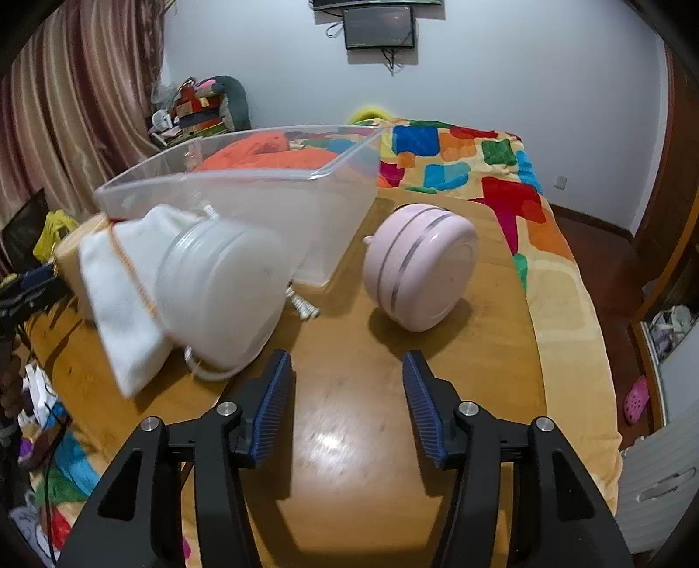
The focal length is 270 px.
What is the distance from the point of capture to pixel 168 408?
107mm

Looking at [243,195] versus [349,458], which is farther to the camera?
[243,195]

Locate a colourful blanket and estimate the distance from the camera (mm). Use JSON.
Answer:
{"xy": [481, 175], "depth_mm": 536}

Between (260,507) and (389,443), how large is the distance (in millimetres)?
62

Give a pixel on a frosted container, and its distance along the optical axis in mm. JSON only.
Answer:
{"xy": [219, 284], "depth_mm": 93}

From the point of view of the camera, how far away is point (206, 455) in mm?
53

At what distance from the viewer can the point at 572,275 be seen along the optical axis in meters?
0.335

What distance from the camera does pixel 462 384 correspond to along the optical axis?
0.393 ft

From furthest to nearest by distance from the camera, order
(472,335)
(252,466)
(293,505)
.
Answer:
1. (472,335)
2. (293,505)
3. (252,466)

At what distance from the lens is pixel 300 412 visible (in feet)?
0.372

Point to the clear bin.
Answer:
(245, 184)

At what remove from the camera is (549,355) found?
267mm

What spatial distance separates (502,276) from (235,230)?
0.181 metres

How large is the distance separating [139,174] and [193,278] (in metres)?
0.240

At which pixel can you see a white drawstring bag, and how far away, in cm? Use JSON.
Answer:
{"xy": [118, 280], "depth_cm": 10.4}

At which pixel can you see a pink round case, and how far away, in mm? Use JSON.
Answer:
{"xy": [420, 267], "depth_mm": 105}

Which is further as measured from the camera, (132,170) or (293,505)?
(132,170)

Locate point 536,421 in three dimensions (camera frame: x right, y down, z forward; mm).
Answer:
(59, 41, 60)

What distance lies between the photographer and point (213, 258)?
9.2 centimetres

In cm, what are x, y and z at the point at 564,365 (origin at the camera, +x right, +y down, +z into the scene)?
(27.8, 9.4, 24.6)

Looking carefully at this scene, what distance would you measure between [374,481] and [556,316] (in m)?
0.356

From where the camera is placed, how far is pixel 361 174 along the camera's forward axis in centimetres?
18.0
